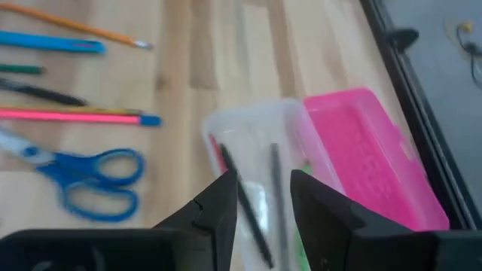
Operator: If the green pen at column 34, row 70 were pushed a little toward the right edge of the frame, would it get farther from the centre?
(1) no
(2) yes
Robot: 1
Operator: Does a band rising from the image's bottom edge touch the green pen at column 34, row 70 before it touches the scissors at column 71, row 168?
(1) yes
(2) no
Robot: 2
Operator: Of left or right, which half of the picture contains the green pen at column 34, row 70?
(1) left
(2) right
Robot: 1
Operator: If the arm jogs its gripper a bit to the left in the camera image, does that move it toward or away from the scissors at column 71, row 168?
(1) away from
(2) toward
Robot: 2
